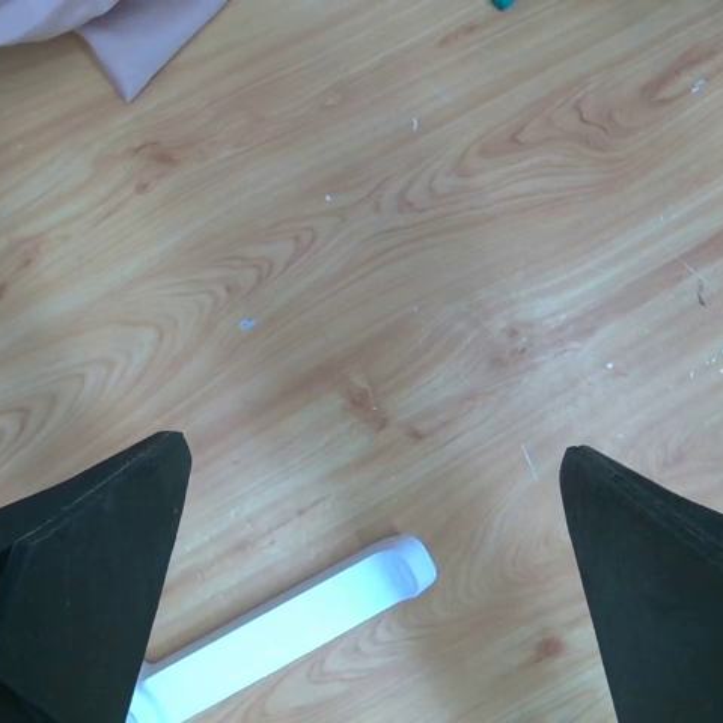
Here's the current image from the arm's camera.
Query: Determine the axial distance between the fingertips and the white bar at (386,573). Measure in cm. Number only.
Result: 5.4
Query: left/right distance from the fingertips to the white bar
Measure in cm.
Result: right by 0.7
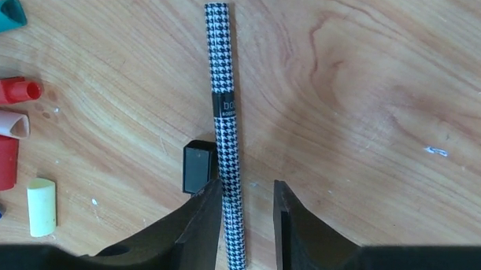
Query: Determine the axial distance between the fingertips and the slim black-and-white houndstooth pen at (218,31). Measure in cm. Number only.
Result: 3.9
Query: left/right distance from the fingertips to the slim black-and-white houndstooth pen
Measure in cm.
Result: left by 1.1
